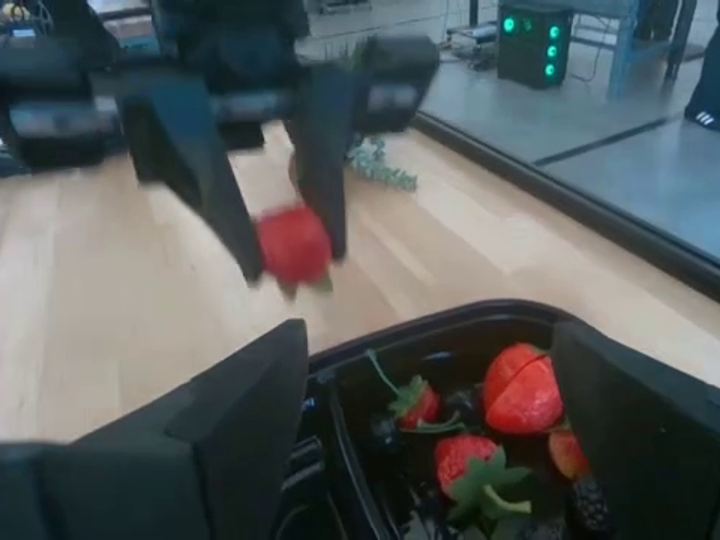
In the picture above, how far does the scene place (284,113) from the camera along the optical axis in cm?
22.6

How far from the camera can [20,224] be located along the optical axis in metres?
0.527

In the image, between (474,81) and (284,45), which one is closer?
(284,45)

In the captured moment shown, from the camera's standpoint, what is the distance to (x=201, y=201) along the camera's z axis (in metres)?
0.185

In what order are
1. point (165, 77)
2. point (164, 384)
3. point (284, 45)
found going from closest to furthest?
point (165, 77), point (284, 45), point (164, 384)

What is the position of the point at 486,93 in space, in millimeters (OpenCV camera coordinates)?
(876, -1215, 3286)

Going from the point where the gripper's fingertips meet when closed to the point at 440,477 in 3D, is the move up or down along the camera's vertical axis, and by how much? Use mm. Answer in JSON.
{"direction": "down", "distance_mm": 82}

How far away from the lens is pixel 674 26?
301.8 centimetres

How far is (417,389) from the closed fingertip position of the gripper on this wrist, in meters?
0.160

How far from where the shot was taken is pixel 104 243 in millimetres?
477

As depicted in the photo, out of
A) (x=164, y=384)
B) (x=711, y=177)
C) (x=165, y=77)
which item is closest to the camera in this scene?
(x=165, y=77)

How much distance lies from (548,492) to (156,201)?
18.78 inches

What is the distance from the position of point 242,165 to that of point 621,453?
1.887 feet

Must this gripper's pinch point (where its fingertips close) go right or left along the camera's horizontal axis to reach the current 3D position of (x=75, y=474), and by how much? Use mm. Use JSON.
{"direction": "left", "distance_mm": 40}

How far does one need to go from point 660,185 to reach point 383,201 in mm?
2085

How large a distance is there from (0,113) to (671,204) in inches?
89.89

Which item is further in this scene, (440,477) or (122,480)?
(440,477)

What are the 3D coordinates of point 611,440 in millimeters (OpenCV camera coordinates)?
(43, 29, 80)

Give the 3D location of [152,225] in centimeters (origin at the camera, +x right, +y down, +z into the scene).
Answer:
(-20.6, -4.4, 49.6)

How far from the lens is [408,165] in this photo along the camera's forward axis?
0.551m

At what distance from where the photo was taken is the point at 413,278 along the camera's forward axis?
0.379 metres

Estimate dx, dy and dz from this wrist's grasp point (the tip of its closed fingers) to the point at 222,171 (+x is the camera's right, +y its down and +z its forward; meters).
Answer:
(-0.067, -0.054, 0.072)

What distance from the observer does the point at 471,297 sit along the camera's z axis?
0.351 m

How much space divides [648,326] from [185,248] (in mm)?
382

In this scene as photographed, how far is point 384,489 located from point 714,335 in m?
0.226

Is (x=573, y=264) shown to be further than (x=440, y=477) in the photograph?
Yes

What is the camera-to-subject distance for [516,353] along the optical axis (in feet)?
0.829
